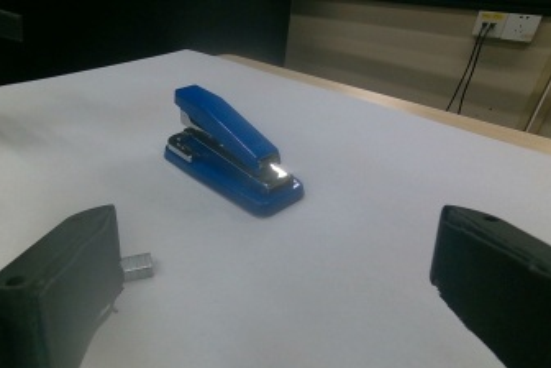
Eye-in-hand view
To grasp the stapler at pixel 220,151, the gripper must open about 0.06 m.
